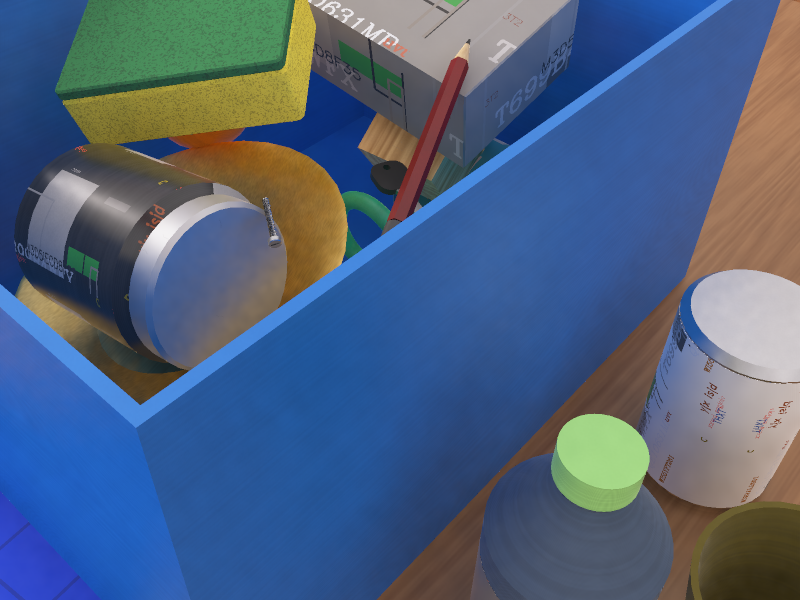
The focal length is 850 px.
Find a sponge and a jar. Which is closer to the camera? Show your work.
Sponge: at (186, 67), depth ~ 38.6 cm
Jar: at (148, 252), depth ~ 33.5 cm
Compare the depths: 33.5 < 38.6
Closer to the camera: jar
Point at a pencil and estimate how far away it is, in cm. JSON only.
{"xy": [429, 140], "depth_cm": 38.9}
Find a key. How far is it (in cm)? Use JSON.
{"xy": [389, 177], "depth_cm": 45.7}
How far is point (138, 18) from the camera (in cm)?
41.6
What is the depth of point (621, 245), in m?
0.437
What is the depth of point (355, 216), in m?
0.615
